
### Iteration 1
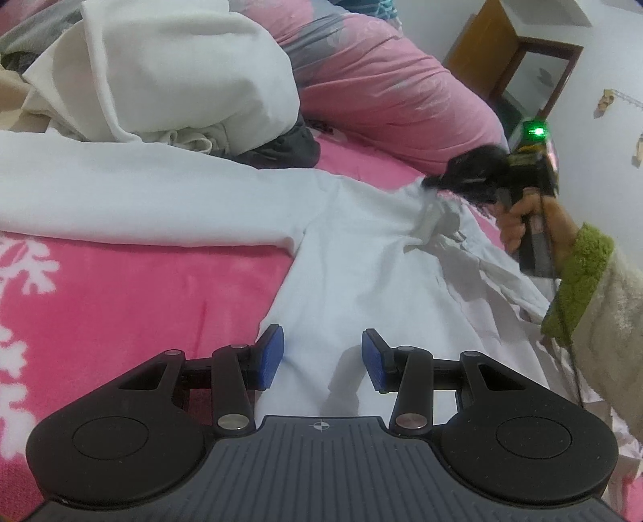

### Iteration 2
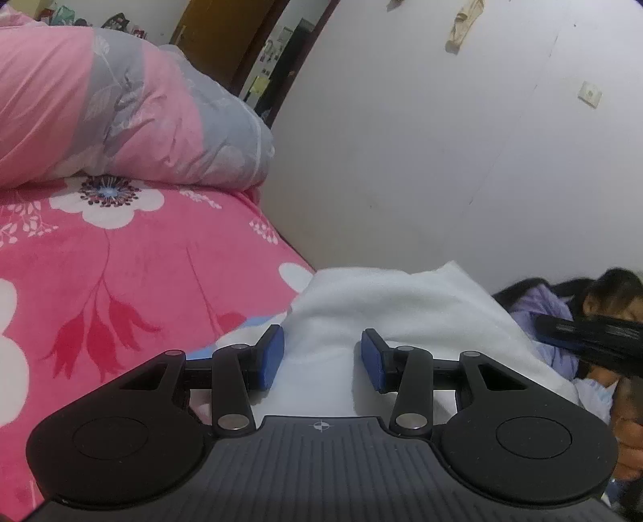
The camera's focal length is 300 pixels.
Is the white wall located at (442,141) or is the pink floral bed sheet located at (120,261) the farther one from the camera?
The white wall.

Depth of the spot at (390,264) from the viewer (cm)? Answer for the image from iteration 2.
115.1 cm.

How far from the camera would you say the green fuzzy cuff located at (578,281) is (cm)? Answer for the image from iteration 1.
21.7 cm.

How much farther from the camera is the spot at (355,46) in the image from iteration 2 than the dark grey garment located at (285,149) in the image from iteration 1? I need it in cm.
79.5 cm.

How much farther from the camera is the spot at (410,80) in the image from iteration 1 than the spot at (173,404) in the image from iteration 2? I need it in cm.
42.8 cm.

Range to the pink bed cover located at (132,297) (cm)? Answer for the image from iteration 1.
12.5 cm.

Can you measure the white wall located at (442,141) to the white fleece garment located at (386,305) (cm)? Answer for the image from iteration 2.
100.5 cm.

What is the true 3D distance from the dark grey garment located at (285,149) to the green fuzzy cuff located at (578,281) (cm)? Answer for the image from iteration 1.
34.9 cm.

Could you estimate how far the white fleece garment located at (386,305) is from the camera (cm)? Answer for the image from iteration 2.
15.7 cm.

